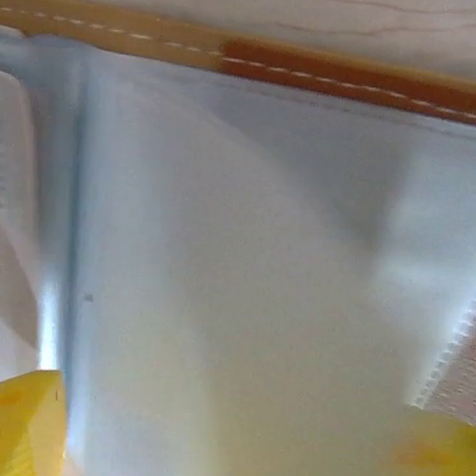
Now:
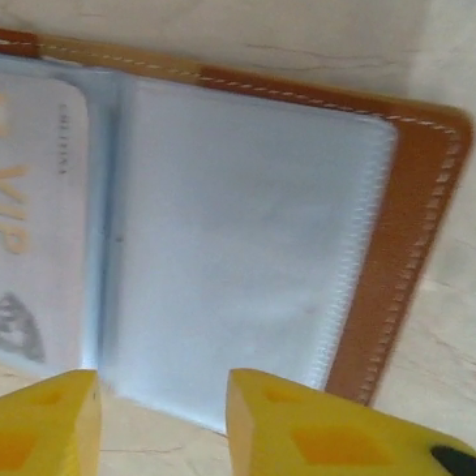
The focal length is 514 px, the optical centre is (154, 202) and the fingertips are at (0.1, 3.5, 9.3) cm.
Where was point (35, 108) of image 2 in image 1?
out of view
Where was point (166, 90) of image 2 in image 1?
[163, 78]
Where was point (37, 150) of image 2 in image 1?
out of view
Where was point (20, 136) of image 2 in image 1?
out of view
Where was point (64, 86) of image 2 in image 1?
out of view
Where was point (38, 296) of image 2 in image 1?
out of view
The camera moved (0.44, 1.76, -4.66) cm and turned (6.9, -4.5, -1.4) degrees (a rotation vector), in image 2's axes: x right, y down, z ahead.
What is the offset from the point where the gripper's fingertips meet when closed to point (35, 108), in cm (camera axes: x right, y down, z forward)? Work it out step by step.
Match in image 1: out of view, so can't triangulate
Depth by eye: about 12.8 cm
Right of the camera = (x - centre x) * depth / focal length = (35 - 154) * 12.8 / 514 = -3.0 cm
Down from the camera = (y - centre y) * depth / focal length = (108 - 202) * 12.8 / 514 = -2.3 cm
From the fingertips = (right, down, depth) - fingertips = (-3.0, -2.3, 12.8) - (0.1, 3.5, 9.3) = (-3.1, -5.8, 3.5) cm
Between the fingers? no
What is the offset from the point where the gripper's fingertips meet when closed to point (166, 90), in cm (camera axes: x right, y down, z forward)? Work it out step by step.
Match in image 1: (163, 78)
Lens distortion: small
Corrected for the turn = (163, 78) rotated by (-6.9, 4.5, 1.4) degrees = (205, 142)
Parallax in y = 142 - 90 = 52 px
Pixels from centre = 142 - 202 = -60 px
Depth = (focal length * move down - pixels from centre * move ahead) / parallax = (514 * 1.76 - (-60) * (-4.66)) / 52 = (904.64 - 279.6) / 52 = 625.04 / 52 = 12.0 cm
Right of the camera = (x - centre x) * depth / focal length = (166 - 154) * 12.0 / 514 = 0.3 cm
Down from the camera = (y - centre y) * depth / focal length = (90 - 202) * 12.0 / 514 = -2.6 cm
From the fingertips = (right, down, depth) - fingertips = (0.3, -2.6, 12.0) - (0.1, 3.5, 9.3) = (0.2, -6.1, 2.7) cm
Between the fingers? no
